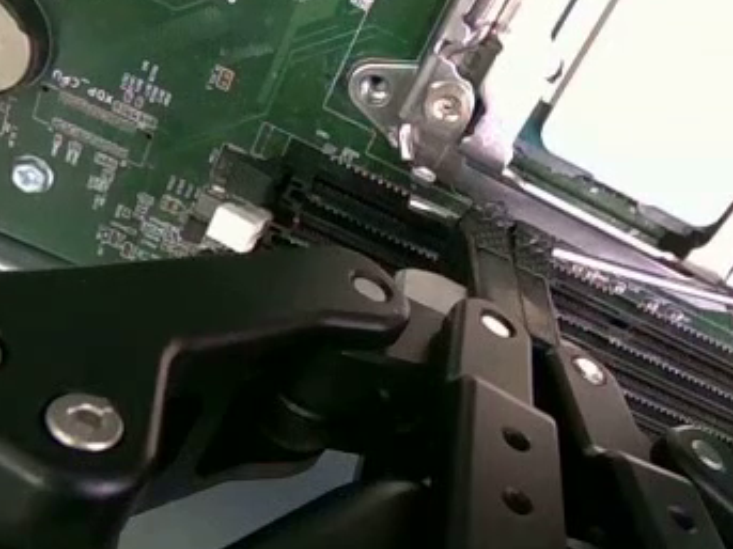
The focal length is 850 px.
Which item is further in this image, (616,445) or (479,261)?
(479,261)

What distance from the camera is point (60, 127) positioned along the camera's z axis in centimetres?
16.5

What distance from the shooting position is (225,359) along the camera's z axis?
0.093m

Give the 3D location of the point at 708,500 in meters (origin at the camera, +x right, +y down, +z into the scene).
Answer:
(0.044, 0.029, 0.105)

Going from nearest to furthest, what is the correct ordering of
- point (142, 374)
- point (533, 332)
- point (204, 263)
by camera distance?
point (142, 374) < point (204, 263) < point (533, 332)

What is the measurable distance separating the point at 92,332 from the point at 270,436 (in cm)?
3.1

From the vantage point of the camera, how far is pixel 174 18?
15.3 cm

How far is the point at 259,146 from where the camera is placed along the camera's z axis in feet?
0.537

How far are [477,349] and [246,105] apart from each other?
2.94 inches

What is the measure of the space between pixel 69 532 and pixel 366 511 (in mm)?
27

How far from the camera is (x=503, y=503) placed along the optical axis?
0.079 meters

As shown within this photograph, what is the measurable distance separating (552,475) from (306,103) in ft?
0.306

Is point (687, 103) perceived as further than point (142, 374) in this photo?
Yes

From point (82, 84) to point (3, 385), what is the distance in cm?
10.1

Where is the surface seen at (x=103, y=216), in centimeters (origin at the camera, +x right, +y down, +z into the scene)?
(-5.2, -1.1, 17.4)

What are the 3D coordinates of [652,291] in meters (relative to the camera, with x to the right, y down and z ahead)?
(0.058, 0.003, 0.169)

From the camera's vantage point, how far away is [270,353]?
0.323 feet

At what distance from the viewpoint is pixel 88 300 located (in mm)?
87

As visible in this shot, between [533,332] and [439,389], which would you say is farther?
[533,332]

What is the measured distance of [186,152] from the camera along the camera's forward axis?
166mm

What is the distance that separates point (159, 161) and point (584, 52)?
8.2cm

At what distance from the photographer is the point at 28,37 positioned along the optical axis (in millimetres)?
151

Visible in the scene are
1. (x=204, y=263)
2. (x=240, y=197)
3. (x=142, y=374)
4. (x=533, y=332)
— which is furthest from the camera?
(x=240, y=197)
